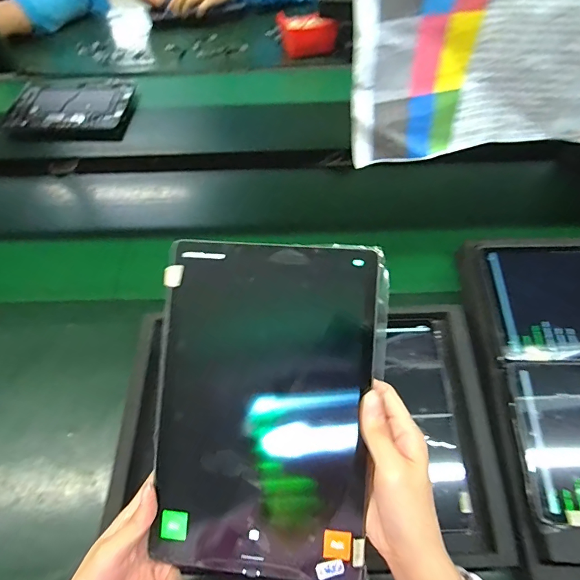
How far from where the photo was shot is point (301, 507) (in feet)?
1.00

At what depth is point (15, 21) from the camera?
104.5 centimetres

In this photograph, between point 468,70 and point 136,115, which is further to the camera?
point 136,115

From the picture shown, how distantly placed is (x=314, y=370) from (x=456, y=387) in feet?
0.93

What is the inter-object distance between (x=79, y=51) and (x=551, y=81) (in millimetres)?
1110

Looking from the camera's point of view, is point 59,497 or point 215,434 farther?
point 59,497

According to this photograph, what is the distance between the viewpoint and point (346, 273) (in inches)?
12.54

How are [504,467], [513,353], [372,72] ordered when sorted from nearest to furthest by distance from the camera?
[372,72], [504,467], [513,353]

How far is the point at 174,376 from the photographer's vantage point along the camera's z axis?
0.32 meters

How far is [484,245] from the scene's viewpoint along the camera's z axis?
591 mm

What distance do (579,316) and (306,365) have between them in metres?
0.41

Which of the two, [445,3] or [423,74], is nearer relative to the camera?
[445,3]

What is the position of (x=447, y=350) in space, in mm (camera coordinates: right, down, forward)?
(213, 83, 540)

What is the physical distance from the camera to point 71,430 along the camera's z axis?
518 millimetres

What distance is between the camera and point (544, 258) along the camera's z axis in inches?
22.08

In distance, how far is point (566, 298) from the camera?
0.53 m

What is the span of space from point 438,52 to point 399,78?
0.112ft

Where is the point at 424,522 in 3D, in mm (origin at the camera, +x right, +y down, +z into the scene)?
(91, 156, 265)

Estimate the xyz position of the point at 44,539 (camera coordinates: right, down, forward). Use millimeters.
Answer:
(-267, 273, 443)

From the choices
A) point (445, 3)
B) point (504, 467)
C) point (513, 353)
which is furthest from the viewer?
point (513, 353)

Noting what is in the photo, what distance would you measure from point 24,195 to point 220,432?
722 mm

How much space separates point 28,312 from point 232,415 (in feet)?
1.40

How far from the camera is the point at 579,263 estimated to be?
0.55m
